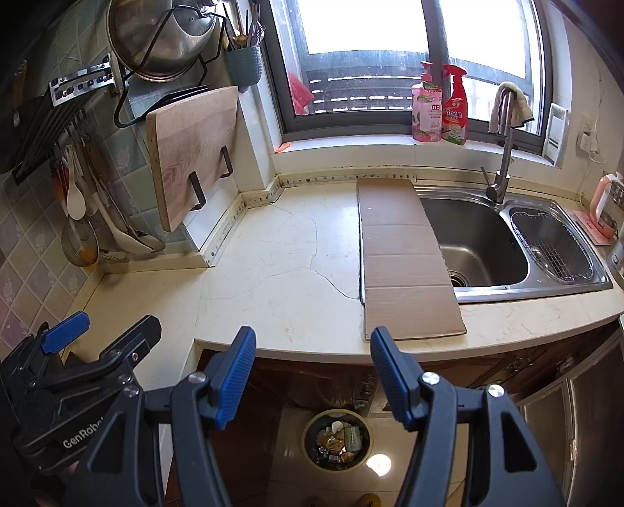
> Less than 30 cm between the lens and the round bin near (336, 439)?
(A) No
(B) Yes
A
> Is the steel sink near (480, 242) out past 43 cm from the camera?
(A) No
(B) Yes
B
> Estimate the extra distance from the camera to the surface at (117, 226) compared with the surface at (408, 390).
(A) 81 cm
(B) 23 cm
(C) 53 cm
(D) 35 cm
D
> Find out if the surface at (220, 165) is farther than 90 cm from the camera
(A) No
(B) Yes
A
